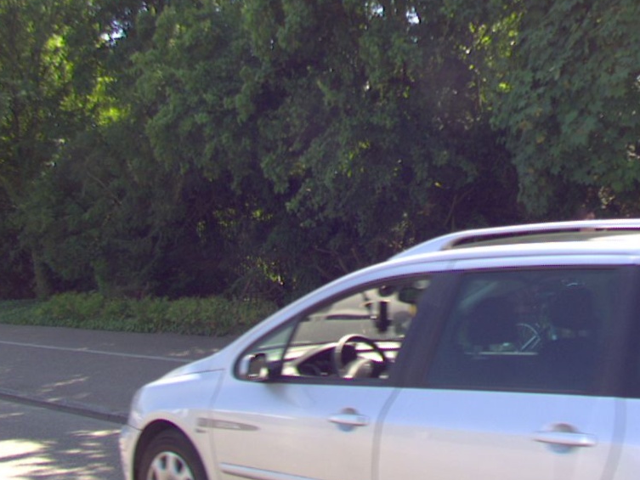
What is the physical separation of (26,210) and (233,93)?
37.4ft

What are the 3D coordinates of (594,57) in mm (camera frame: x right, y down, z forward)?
(2944, -1896, 8853)

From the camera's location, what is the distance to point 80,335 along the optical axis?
12.5m

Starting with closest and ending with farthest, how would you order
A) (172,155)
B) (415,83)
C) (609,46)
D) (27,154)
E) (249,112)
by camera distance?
(609,46)
(415,83)
(249,112)
(172,155)
(27,154)

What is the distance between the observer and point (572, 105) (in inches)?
352

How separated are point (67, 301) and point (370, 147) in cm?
881

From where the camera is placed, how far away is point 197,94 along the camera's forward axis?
1328 centimetres

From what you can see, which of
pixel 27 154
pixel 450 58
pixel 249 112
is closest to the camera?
pixel 450 58

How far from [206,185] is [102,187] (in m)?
2.76

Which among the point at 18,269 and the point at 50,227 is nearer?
the point at 50,227

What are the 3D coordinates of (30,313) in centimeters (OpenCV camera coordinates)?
(-552, 136, 1678)

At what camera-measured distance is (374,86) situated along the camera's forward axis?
11.6 m

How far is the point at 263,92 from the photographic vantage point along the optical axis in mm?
14062

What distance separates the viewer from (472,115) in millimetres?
12547

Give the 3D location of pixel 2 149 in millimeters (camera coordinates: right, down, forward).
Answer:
(-9350, -2631, 25936)

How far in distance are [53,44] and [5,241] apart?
619 centimetres

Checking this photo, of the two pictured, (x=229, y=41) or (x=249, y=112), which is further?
(x=249, y=112)

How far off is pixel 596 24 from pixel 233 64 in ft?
22.1

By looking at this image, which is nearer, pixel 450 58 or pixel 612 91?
pixel 612 91

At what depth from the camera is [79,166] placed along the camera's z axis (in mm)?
21242

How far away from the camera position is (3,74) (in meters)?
20.1

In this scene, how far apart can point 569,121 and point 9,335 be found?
344 inches

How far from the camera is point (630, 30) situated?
28.1 ft
